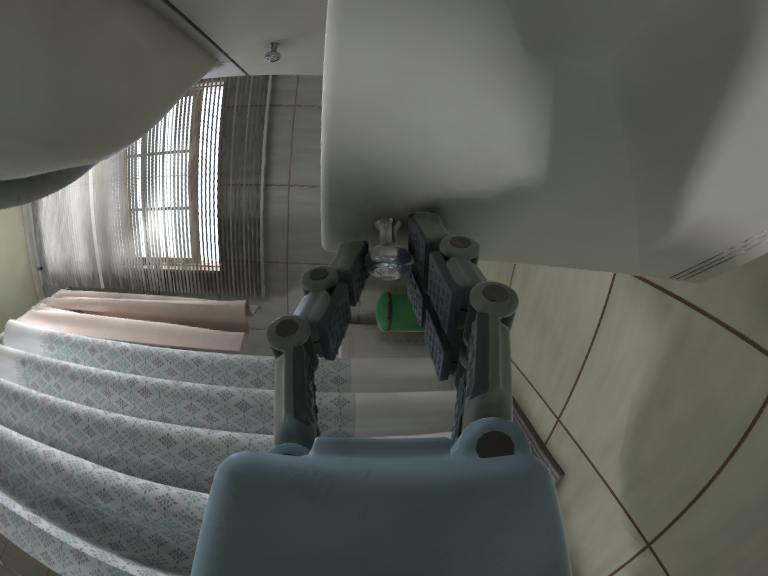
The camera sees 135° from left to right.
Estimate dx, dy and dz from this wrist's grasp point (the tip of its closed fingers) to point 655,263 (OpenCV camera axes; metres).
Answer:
(0.206, -0.009, 0.043)

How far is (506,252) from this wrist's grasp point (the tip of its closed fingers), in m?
0.077

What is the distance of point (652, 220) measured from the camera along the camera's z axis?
0.131m

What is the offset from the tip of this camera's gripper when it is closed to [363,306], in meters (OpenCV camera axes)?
(-0.096, 0.095, 1.346)

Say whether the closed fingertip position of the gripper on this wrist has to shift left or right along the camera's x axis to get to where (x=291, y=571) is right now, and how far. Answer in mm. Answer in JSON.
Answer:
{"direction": "left", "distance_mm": 16}

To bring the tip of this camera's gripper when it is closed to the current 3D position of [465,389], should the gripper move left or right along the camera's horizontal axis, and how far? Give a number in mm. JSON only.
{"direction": "right", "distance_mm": 19}

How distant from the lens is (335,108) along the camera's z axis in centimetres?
8.2

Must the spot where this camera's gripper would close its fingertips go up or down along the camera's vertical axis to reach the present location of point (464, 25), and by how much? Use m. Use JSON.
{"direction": "up", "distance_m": 0.049}

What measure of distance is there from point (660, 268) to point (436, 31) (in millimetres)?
259

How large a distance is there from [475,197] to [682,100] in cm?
9.0

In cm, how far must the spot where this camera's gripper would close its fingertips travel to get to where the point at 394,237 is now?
1.3

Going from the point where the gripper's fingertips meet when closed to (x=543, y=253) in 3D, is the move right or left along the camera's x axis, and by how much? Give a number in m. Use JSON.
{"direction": "right", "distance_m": 0.093}

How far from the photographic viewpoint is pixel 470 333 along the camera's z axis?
91 mm

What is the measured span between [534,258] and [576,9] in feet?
0.512

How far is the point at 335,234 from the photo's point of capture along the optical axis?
0.515ft

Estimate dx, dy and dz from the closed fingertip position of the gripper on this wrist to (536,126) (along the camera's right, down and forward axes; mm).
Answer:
(45, -40, -61)

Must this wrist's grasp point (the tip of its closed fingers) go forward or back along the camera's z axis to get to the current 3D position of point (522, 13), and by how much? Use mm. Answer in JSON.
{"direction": "back", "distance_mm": 96}

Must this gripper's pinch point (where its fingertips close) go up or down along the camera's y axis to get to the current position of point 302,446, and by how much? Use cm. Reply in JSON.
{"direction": "down", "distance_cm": 4.8}

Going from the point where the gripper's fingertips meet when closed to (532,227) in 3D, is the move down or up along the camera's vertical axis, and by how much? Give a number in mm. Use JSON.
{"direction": "up", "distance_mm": 20}

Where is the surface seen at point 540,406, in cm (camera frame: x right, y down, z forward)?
(35.0, 26.5, 63.9)
